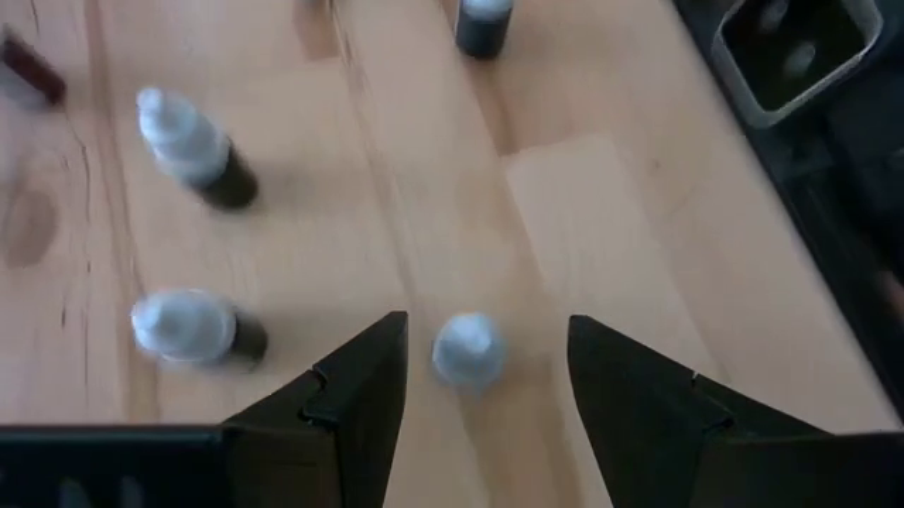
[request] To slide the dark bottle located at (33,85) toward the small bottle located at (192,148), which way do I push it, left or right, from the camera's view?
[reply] right
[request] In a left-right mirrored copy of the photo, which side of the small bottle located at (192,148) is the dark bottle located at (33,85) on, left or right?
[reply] right
